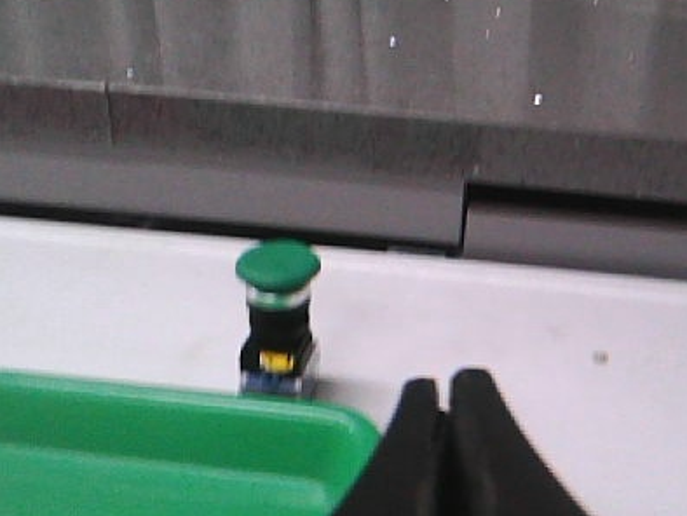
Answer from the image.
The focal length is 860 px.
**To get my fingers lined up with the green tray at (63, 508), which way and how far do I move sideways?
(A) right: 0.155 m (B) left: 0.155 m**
(B)

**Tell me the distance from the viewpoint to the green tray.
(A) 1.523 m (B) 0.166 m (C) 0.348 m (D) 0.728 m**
(C)

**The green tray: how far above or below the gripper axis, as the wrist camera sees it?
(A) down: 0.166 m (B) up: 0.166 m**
(A)

